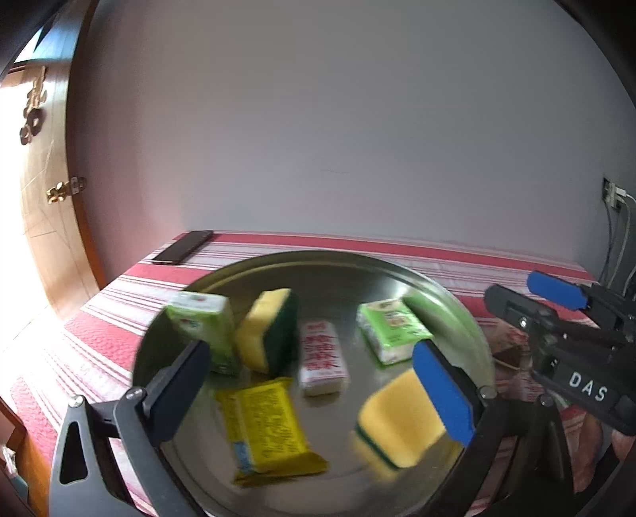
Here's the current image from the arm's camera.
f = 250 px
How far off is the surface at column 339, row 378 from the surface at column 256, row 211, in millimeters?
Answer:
435 millimeters
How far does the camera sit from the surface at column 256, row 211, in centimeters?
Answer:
I'd estimate 52.0 centimeters.
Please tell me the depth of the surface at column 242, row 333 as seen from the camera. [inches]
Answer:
The surface at column 242, row 333 sits about 6.9 inches away.
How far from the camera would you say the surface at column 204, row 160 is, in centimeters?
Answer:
Looks like 48.0 centimeters.
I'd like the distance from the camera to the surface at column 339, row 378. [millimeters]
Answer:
I'd say 169 millimeters.
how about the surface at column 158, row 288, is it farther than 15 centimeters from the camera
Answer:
yes
